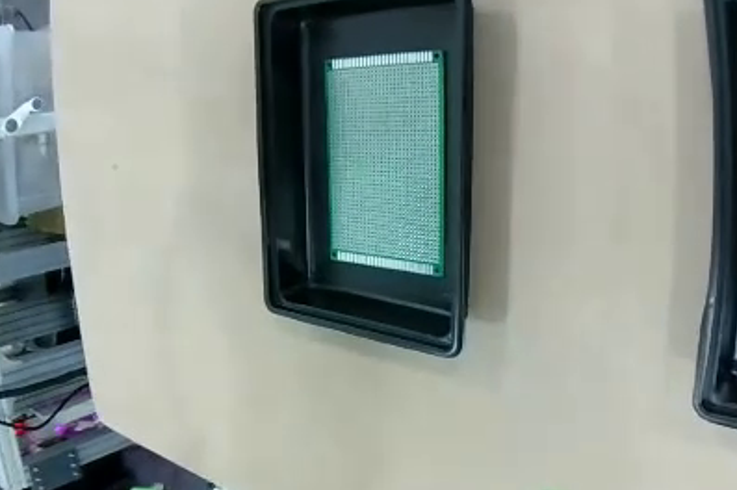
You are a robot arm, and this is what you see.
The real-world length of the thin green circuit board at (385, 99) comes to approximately 12.0 cm.
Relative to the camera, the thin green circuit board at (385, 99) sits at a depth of 34.8 cm.
